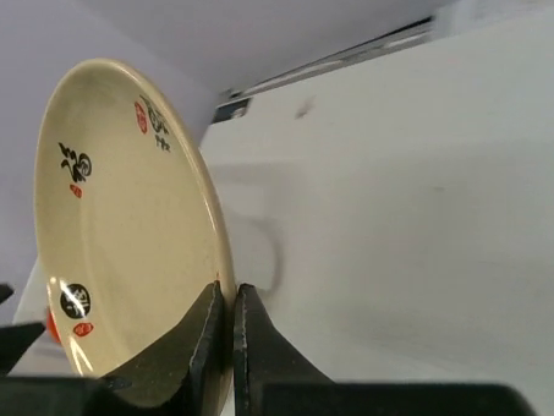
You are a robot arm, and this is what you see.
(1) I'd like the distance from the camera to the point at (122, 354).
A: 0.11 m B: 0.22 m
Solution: B
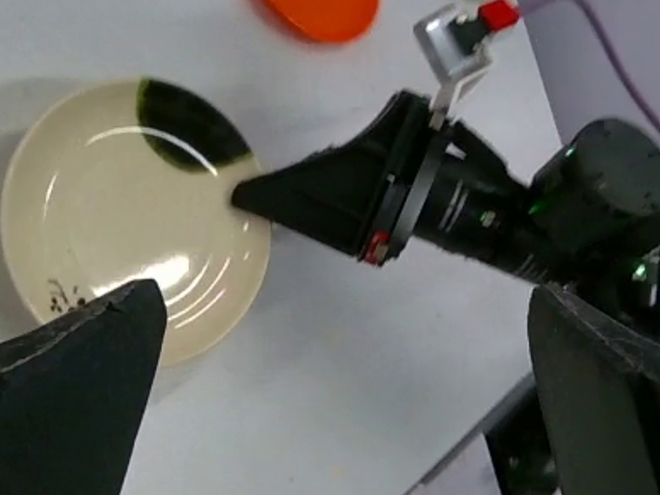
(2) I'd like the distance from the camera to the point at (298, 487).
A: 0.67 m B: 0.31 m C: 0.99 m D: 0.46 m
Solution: D
